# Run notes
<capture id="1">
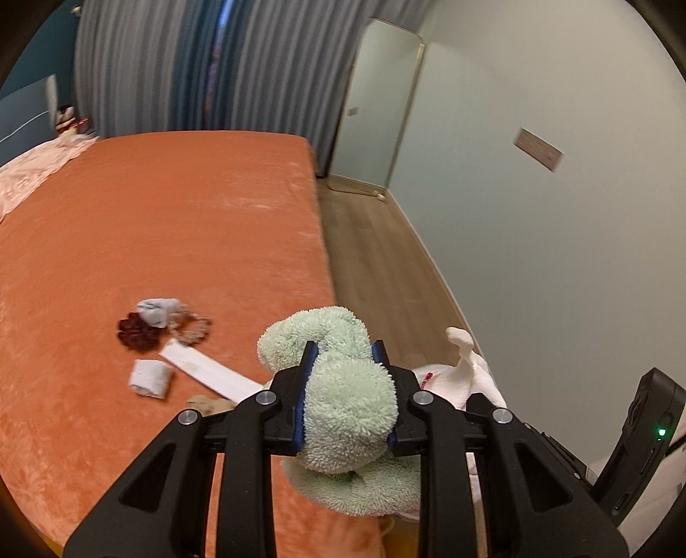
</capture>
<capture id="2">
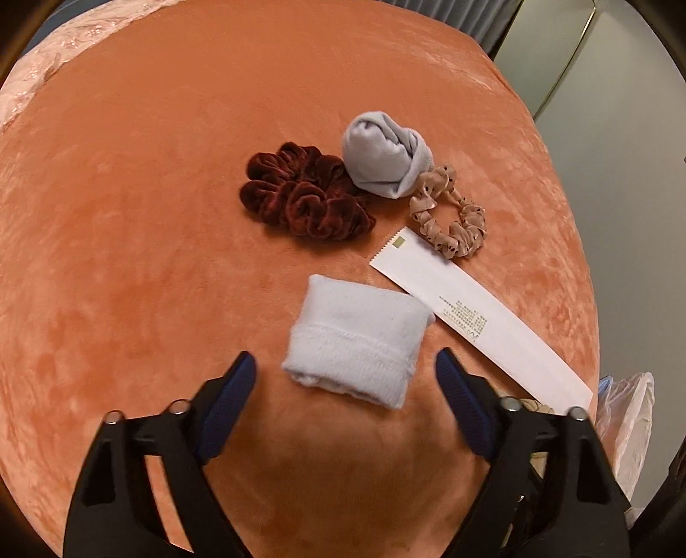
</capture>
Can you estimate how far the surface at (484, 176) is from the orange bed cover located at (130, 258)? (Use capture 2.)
My estimate is 0.317 meters.
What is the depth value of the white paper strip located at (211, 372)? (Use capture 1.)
0.349 meters.
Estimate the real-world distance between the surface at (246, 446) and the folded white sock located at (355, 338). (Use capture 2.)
Just about 0.084 meters.
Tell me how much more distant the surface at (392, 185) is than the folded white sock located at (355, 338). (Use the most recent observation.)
Close to 0.048 meters.
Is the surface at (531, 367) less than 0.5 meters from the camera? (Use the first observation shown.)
No
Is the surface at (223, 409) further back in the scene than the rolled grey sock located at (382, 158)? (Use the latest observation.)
No
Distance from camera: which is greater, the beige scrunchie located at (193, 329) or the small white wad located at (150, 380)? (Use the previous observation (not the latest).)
The beige scrunchie is more distant.
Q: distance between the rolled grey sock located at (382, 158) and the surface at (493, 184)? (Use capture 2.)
roughly 0.159 meters
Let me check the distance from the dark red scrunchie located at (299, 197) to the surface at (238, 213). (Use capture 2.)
It comes to 0.049 meters.
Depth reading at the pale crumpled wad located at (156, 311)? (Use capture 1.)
The pale crumpled wad located at (156, 311) sits about 0.357 meters away.
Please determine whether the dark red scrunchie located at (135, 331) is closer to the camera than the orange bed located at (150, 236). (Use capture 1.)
Yes
